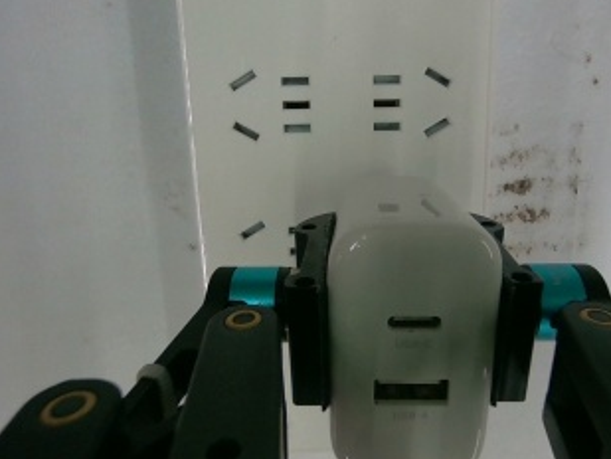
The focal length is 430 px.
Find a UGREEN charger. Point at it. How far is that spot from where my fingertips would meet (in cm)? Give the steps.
Where the fingertips would meet: at (383, 248), depth: about 11.2 cm
UGREEN charger: at (416, 256), depth: about 7.4 cm
Ahead = object depth - fingertip depth = 7.4 - 11.2 = -3.8 cm
Right of the fingertips: about 0.3 cm
Down from the fingertips: about -0.1 cm
Total distance = sqrt(ahead^2 + right^2 + down^2) = sqrt((-3.8)^2 + 0.3^2 + (-0.1)^2) = 3.8 cm
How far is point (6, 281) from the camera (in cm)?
15.6
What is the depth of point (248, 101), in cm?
11.9
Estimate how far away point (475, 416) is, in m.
0.08
